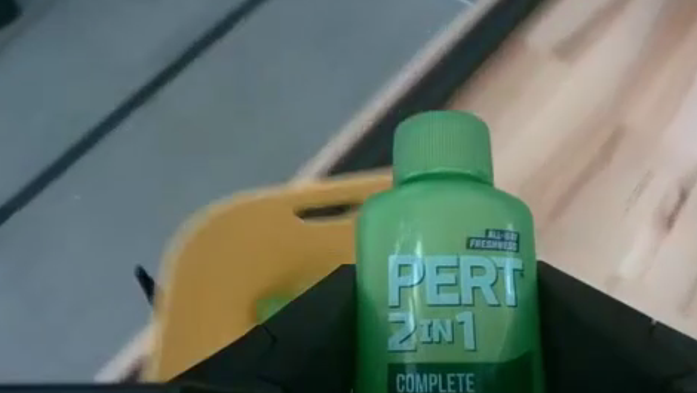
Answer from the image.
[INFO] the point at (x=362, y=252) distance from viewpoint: 0.1 metres
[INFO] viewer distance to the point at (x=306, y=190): 0.2 metres
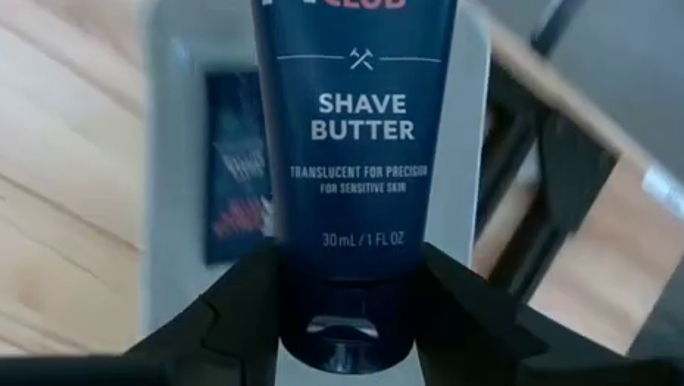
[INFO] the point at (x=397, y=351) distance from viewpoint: 0.1 metres
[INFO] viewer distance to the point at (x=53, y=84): 0.2 metres
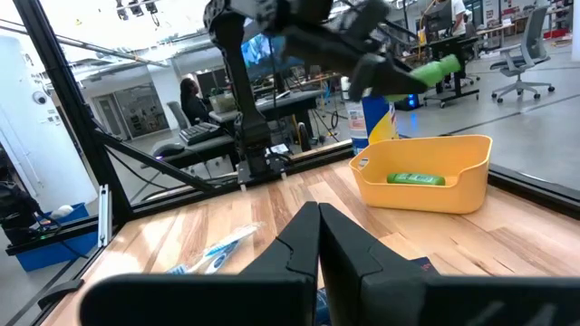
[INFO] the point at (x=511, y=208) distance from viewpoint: 0.4 metres
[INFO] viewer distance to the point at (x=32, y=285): 2.4 metres
